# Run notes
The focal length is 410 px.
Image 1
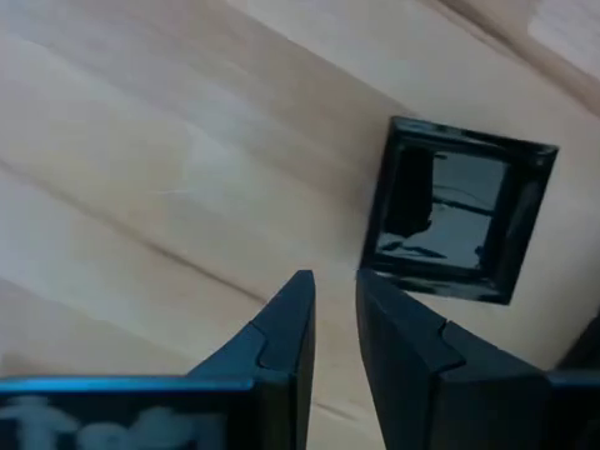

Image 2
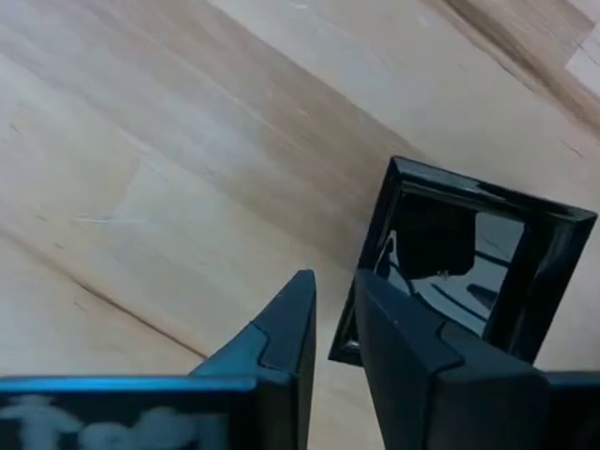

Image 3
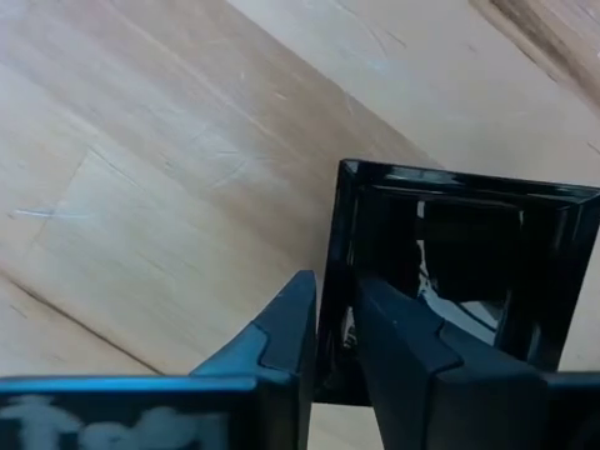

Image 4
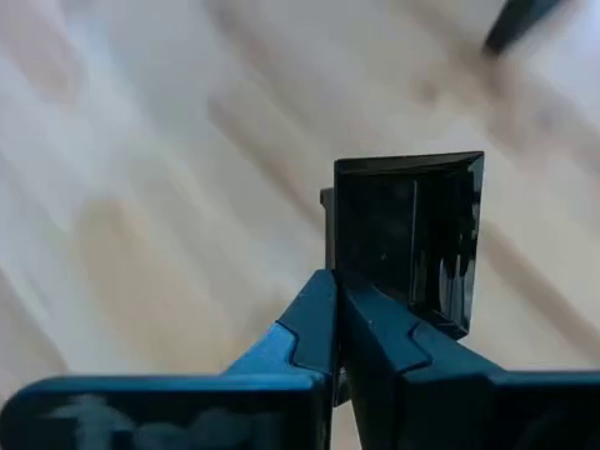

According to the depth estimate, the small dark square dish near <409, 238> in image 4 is 12.2 centimetres from the camera.
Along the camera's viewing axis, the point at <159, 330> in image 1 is 17.2 centimetres out.
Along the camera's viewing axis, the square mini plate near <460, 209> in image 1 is 14.9 centimetres out.
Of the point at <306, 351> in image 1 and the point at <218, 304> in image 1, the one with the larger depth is the point at <218, 304> in image 1.
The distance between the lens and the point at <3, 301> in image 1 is 16.8 centimetres.
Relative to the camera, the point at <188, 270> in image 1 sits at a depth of 16.5 centimetres.
